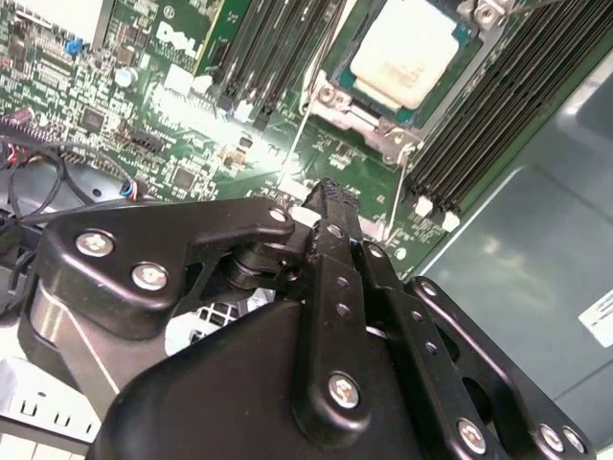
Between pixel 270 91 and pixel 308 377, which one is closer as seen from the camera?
pixel 308 377

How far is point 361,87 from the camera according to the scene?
19.6 cm

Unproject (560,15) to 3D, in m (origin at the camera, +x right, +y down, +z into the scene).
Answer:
(0.124, -0.103, 0.182)

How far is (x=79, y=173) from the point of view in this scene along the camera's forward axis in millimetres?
244

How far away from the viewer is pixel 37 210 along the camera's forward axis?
0.228 metres

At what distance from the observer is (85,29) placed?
0.600ft

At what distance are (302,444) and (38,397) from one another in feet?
0.731

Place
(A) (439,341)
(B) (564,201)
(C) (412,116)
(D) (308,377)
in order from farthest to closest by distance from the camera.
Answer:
(C) (412,116)
(B) (564,201)
(A) (439,341)
(D) (308,377)

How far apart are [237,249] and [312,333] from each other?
0.140 ft

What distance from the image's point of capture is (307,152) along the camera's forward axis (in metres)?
0.221

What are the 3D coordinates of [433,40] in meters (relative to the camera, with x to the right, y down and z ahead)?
(0.063, -0.091, 0.183)

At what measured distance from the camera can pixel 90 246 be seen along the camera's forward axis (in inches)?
2.67

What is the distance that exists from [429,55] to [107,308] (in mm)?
184

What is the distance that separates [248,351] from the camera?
68 millimetres

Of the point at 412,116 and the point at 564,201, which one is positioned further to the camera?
the point at 412,116

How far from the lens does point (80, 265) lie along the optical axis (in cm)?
6.3

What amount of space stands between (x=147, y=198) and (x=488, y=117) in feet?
0.665

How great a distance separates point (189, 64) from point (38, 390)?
0.196 m

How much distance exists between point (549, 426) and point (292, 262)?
0.073 metres

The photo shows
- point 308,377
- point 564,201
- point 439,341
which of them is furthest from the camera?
point 564,201

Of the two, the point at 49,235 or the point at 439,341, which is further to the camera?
the point at 439,341

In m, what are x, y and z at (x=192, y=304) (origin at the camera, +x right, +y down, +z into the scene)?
(-0.029, 0.019, 0.097)

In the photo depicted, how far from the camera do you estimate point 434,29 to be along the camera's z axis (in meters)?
0.181
